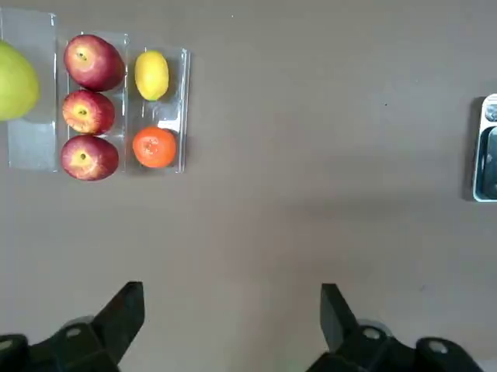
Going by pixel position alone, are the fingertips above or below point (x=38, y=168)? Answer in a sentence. In the picture, the fingertips are below point (x=38, y=168).
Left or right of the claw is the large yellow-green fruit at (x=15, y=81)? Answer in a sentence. The large yellow-green fruit at (x=15, y=81) lies to the gripper's left.
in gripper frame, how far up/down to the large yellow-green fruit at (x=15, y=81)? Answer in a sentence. The up/down offset of the large yellow-green fruit at (x=15, y=81) from the tool axis, in gripper coordinates, is 161mm up.
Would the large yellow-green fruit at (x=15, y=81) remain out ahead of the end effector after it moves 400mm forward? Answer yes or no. no
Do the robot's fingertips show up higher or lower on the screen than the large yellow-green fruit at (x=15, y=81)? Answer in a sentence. The robot's fingertips are lower in the image.
